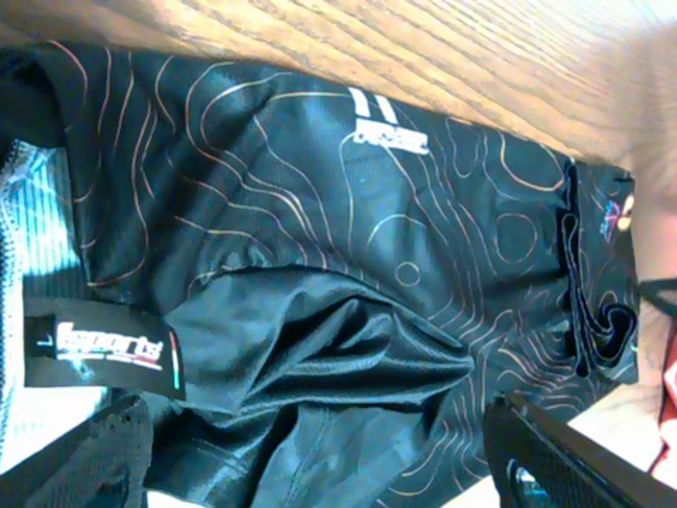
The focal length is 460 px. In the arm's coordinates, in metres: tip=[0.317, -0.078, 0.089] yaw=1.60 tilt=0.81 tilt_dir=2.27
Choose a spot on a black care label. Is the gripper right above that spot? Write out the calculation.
Black care label: pixel (99, 345)
Where the gripper would land: (187, 362)
Gap right in the picture ≈ -0.025 m
Gap up in the picture ≈ 0.007 m
Picture right, in the arm's axes = (cos(yaw), sin(yaw)) = (cos(1.60), sin(1.60)) = (-0.029, 1.000)
Picture up, in the arm's axes = (-sin(yaw), cos(yaw)) = (-1.000, -0.029)
Move = gap right × picture right + gap up × picture up = -0.025 × (-0.029, 1.000) + 0.007 × (-1.000, -0.029) = (-0.006, -0.025) m
Target = tip + move = (0.317, -0.078) + (-0.006, -0.025) = (0.311, -0.103) m
Distance to move = √((-0.006)² + (-0.025)²) = 0.026 m
Lined up (within 0.02 m)? 0.026 ≥ 0.02, so no
